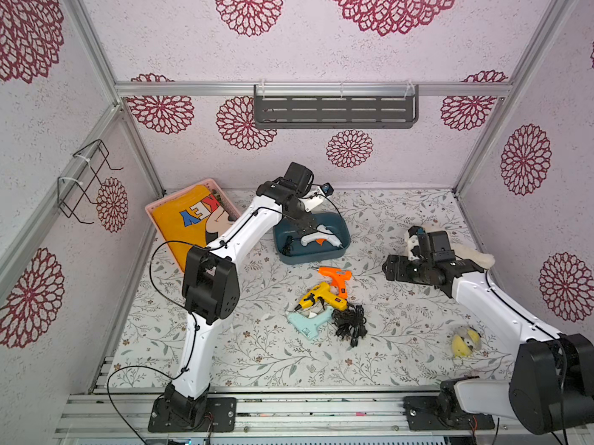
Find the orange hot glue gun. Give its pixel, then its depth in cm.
(339, 277), 97.9 cm
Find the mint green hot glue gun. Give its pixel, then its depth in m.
(308, 326), 0.878 m
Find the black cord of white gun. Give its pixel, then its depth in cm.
(286, 251), 102.6 cm
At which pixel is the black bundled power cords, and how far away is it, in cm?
(350, 323), 87.4 cm
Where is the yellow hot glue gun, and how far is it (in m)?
(322, 292), 0.940 m
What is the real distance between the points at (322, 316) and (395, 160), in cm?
65.3
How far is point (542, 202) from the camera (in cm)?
88.0
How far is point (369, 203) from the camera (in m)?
1.205
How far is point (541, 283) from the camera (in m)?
0.875
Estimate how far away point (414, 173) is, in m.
1.252
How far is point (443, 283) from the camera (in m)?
0.633
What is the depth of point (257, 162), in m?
1.182
